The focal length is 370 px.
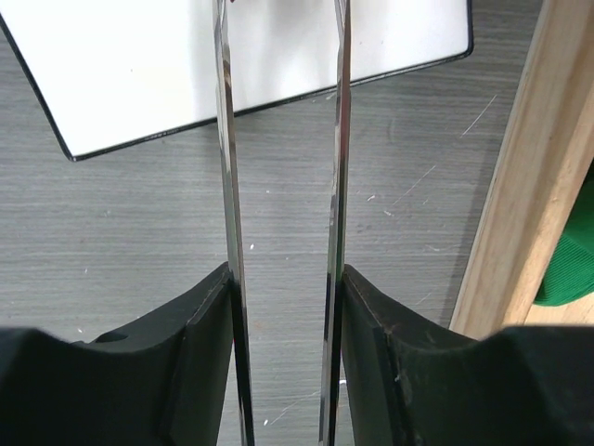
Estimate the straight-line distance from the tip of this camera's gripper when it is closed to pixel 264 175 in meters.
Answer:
0.09

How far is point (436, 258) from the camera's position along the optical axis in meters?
0.27

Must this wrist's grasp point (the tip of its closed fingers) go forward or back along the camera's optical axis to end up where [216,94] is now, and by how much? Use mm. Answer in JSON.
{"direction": "forward", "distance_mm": 35}

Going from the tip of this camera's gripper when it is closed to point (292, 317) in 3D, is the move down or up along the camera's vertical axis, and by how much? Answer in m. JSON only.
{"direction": "down", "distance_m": 0.052}

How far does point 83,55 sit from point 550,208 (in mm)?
252

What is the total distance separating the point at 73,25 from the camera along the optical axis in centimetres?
16.6

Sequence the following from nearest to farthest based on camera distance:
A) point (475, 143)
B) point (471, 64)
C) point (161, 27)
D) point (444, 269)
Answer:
point (161, 27) → point (471, 64) → point (475, 143) → point (444, 269)

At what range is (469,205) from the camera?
25.3 cm

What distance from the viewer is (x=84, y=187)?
0.22 m

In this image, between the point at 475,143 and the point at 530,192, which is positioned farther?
the point at 475,143

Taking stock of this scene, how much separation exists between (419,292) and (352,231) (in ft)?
0.27

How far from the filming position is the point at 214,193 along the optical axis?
0.23 metres

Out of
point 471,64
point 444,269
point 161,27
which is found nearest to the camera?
point 161,27

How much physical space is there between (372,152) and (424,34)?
0.07 metres

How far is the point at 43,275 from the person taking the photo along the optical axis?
0.796 ft

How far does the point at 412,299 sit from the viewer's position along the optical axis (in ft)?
0.94

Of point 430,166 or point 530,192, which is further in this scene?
point 430,166

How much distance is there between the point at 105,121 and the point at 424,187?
0.636ft

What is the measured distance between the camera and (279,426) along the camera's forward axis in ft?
1.14

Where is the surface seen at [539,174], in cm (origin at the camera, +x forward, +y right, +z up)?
(20.2, 13.9, 3.0)

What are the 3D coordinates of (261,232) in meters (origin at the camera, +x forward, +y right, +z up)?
(0.246, -0.021, -0.004)

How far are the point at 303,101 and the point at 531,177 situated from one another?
13.9 cm

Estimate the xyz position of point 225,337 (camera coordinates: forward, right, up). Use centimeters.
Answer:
(12.5, -2.3, -3.8)

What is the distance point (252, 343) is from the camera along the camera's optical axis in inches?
11.50

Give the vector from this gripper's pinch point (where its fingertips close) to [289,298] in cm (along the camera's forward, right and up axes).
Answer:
(12.5, 0.0, -3.6)

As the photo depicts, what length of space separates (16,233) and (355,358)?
229mm

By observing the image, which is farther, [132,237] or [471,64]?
[132,237]
